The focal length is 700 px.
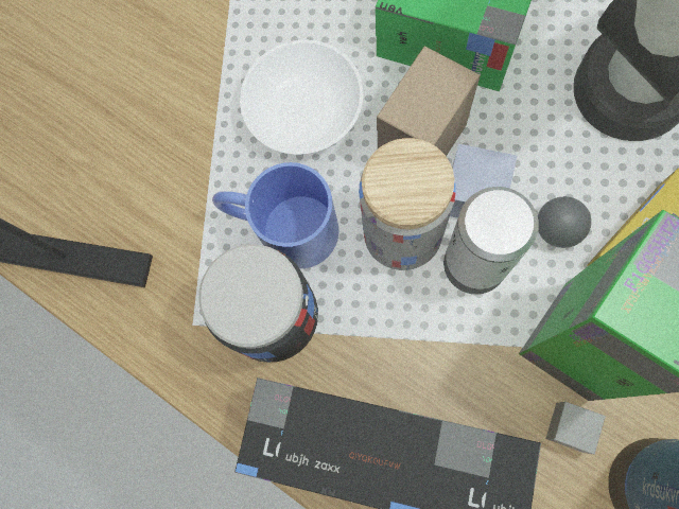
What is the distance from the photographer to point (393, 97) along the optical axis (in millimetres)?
542

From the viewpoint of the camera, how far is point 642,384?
0.432 meters

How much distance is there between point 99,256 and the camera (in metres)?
0.616

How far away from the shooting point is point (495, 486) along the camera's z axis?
0.496 meters

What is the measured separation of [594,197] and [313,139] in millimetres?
251

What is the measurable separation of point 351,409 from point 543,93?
1.103 ft

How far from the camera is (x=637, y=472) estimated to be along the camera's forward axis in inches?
19.83

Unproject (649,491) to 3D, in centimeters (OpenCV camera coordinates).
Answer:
(20.5, 15.7, 47.2)

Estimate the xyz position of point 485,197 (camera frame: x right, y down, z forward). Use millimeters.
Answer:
(99, -39, 480)

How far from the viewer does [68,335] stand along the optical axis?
1.318 meters

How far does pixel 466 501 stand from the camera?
0.495 m

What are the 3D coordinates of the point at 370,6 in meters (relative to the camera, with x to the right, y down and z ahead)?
(0.030, -0.238, 0.669)

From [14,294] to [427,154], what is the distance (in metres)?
1.123

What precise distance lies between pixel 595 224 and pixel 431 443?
24.5 cm

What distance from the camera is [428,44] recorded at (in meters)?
0.604

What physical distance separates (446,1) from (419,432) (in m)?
0.343

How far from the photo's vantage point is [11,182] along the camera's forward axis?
652mm
